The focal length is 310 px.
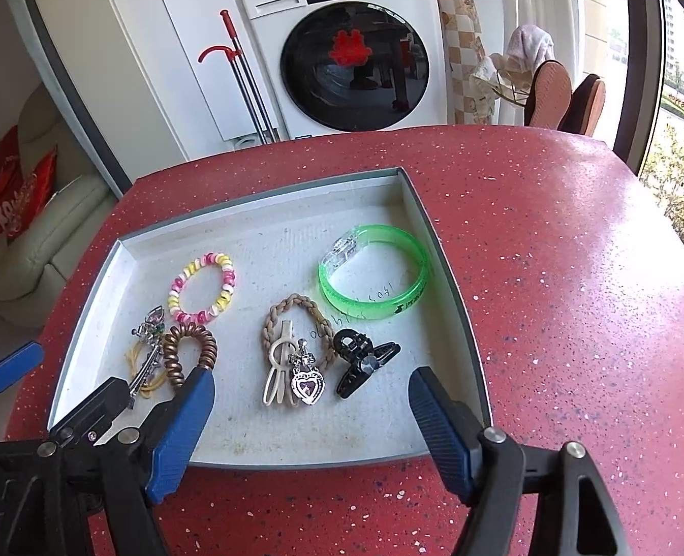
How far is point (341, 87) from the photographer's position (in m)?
0.928

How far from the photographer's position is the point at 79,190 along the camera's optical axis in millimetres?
755

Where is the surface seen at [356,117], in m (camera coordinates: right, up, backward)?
(0.063, 0.577, -1.022)

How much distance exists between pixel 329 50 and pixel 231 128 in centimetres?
48.7

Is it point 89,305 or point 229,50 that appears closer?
point 89,305

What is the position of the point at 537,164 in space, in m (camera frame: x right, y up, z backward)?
(0.221, 0.126, -0.283)

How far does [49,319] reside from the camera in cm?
26.4

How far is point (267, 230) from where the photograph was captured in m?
0.269

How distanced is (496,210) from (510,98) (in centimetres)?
67.0

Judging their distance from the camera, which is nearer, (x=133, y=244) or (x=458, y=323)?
(x=458, y=323)

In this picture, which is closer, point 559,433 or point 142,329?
point 559,433

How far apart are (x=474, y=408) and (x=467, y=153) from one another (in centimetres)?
27.7

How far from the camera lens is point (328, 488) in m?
0.138

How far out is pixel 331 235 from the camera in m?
0.251

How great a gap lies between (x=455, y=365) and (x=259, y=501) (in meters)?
0.133

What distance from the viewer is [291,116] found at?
102.6 cm

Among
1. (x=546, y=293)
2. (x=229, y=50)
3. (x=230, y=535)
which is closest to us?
(x=230, y=535)

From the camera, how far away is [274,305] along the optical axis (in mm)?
205

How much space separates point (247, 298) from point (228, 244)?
7.1 cm

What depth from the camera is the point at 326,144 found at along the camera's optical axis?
1.200 ft

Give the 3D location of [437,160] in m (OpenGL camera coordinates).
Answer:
(0.104, 0.124, -0.306)

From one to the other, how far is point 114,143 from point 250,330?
98.2 cm

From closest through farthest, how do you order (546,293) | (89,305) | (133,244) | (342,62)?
(546,293), (89,305), (133,244), (342,62)
